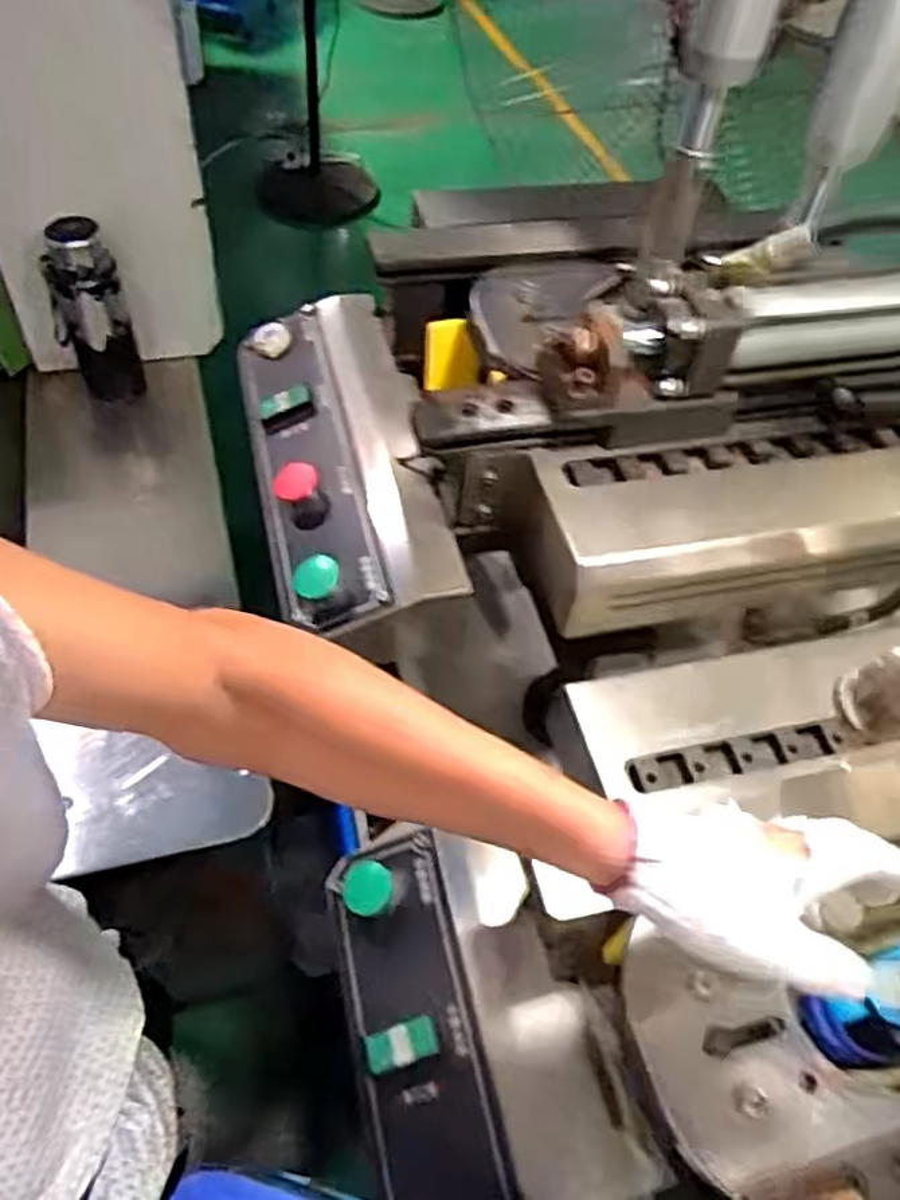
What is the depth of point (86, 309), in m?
1.112
